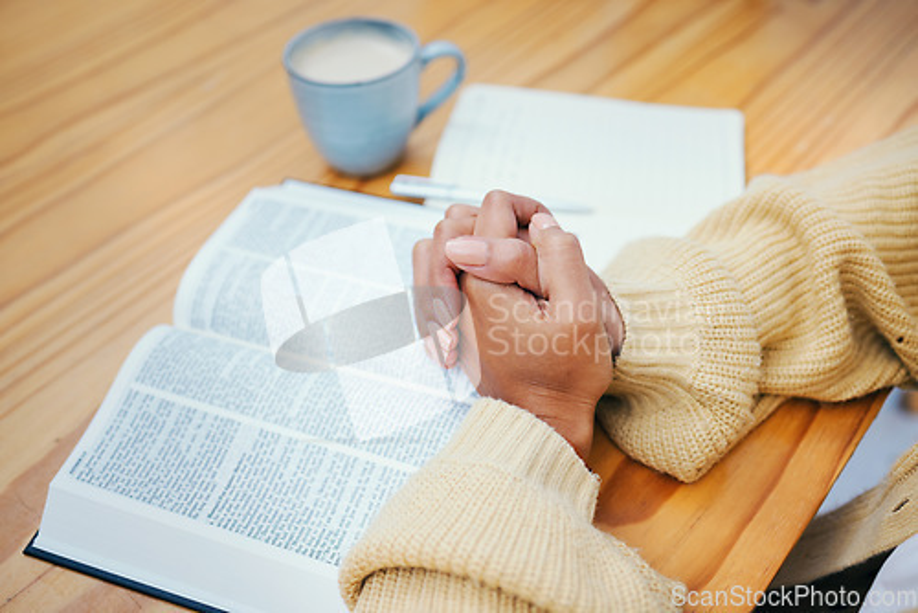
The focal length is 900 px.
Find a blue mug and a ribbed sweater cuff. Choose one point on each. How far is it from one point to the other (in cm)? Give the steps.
Blue mug: at (364, 98), depth: about 59.1 cm
Ribbed sweater cuff: at (524, 452), depth: about 44.0 cm
Difference across the image: about 22.9 cm
Depth difference = 59.1 - 44.0 = 15.1 cm
Total distance = sqrt(difference across the image^2 + depth difference^2) = sqrt(22.9^2 + 15.1^2) = 27.4 cm
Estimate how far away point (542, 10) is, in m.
0.81
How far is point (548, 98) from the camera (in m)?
0.72
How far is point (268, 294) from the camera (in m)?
0.56
